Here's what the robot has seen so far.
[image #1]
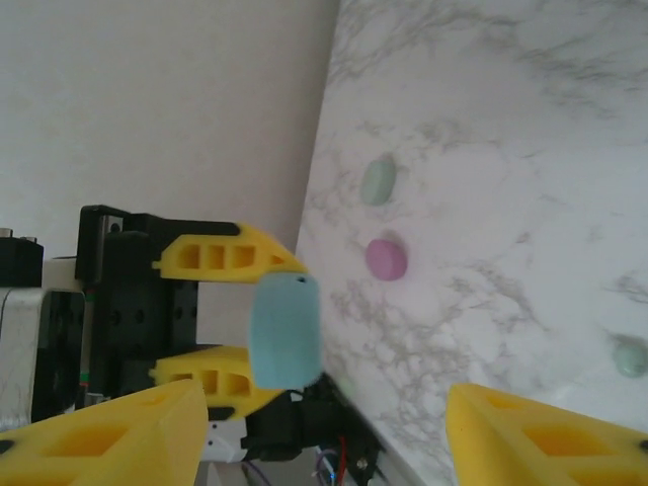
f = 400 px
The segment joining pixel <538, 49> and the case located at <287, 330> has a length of 34.4 centimetres.
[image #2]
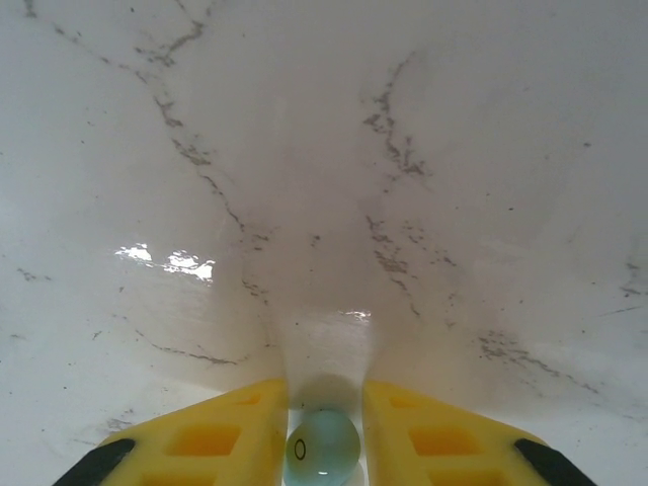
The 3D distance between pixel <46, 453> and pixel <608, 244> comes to 14.8 centimetres.
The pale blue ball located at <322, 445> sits 8.3 centimetres from the camera.
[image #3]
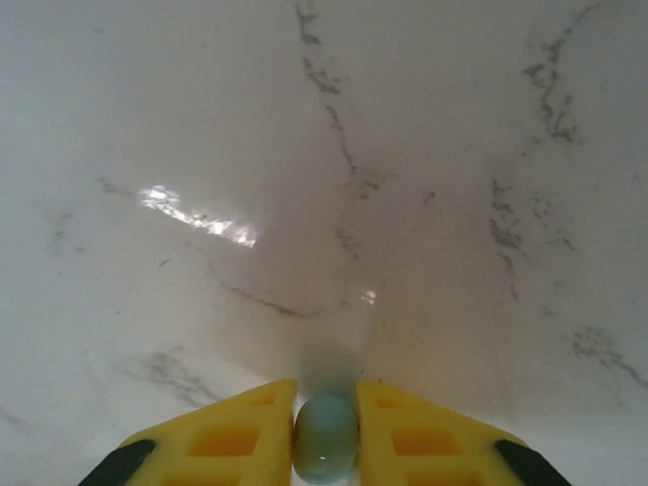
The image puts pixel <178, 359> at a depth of 9.8 centimetres.
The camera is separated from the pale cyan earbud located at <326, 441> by 8.4 centimetres.
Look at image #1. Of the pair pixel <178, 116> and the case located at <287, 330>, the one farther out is pixel <178, 116>.
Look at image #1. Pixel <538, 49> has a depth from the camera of 34.1 centimetres.
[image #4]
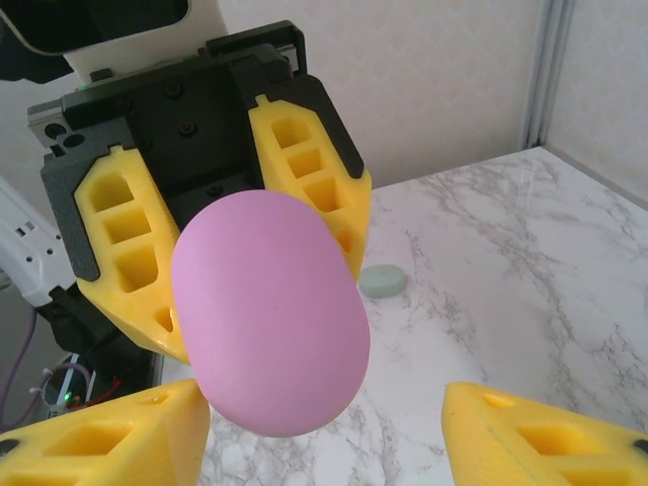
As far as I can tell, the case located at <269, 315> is 8.3 centimetres from the camera.
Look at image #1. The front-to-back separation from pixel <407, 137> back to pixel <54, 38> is 7.8 centimetres.
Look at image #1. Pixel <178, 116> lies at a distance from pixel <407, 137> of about 40.5 centimetres.
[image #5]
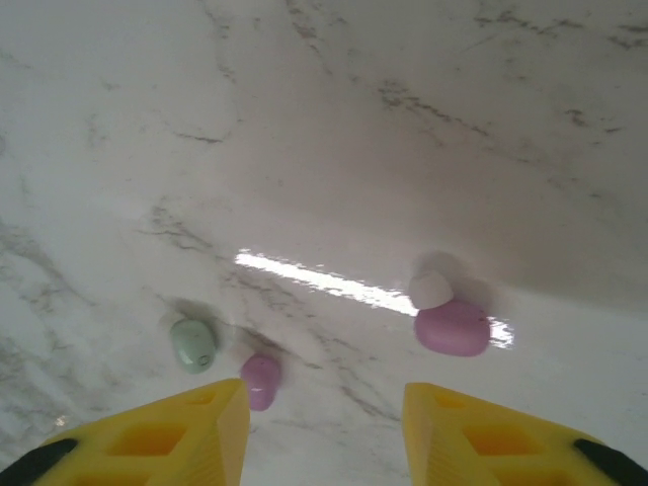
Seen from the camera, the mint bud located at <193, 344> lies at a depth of 15.1 centimetres.
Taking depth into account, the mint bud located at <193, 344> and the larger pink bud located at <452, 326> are 9.7 centimetres apart.
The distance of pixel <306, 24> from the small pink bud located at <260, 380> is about 11.7 centimetres.
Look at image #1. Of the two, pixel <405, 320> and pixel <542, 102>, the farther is pixel <405, 320>.
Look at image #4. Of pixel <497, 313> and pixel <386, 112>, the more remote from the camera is pixel <386, 112>.
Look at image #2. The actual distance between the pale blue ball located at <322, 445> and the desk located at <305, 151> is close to 6.0 centimetres.
